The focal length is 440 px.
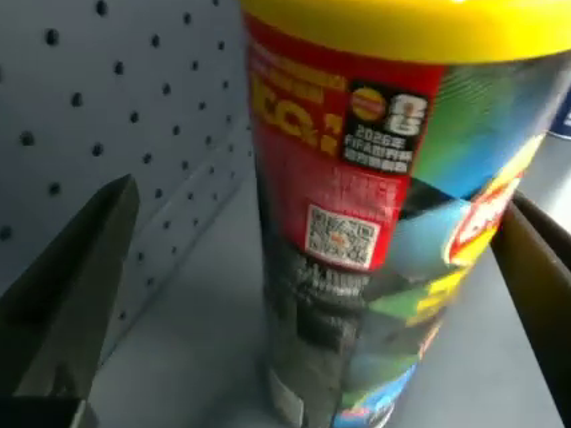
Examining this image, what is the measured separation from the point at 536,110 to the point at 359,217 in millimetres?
37

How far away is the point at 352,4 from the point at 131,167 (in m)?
0.171

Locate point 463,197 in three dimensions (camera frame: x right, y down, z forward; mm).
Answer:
(35, -3, 86)

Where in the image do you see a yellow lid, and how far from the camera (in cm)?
(425, 15), 5.9 cm

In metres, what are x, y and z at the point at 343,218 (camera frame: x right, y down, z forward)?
(0.012, 0.001, 0.093)

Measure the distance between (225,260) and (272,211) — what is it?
0.180 meters

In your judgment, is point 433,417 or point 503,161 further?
point 433,417

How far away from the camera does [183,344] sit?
24.0 centimetres

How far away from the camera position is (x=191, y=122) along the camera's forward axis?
0.245 metres

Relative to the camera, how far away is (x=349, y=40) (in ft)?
0.212

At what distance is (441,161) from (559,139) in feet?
1.124

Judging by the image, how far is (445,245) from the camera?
0.096 metres

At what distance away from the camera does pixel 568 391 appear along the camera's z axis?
8.8 centimetres

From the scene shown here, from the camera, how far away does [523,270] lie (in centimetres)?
10.4

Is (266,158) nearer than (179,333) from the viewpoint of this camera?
Yes

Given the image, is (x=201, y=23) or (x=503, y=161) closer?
(x=503, y=161)

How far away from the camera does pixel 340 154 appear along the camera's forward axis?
0.081 metres

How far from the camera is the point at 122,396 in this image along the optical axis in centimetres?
22.3
